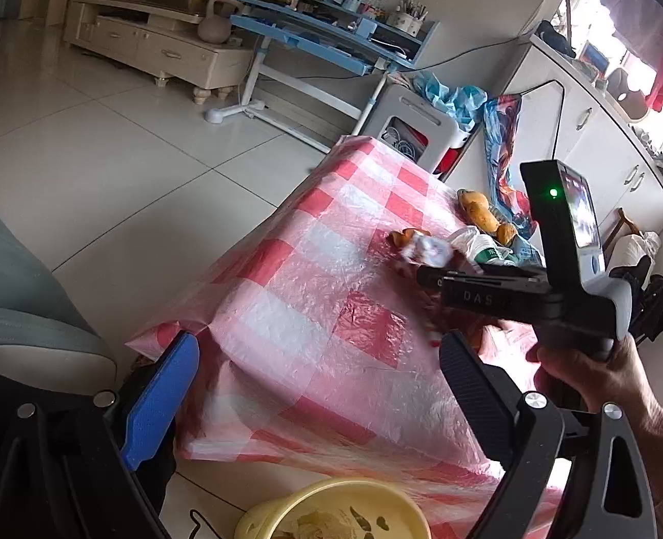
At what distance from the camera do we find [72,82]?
39.57 inches

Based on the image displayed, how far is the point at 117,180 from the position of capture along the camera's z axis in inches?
30.50

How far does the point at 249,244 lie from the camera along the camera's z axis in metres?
0.271

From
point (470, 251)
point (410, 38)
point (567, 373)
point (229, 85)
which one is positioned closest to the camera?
point (567, 373)

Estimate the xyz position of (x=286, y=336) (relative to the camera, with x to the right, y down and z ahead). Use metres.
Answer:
(-0.029, 0.044, 0.202)

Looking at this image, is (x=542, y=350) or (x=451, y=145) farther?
(x=451, y=145)

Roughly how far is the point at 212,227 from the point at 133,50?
1355 millimetres

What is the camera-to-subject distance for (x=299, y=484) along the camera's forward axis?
498 millimetres

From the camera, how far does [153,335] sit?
0.625ft

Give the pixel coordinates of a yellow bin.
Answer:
(401, 519)

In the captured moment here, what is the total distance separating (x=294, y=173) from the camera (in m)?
1.222

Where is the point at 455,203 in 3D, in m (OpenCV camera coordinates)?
(0.216, -0.112, 0.512)

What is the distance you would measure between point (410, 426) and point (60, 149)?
123.2 cm

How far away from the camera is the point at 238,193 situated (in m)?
0.992

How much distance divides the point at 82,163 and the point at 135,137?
25.6cm

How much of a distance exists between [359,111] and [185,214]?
0.896 m

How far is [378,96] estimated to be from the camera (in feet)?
3.990

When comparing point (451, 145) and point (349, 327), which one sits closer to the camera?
point (349, 327)

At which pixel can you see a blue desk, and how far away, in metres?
(319, 36), 0.919 metres
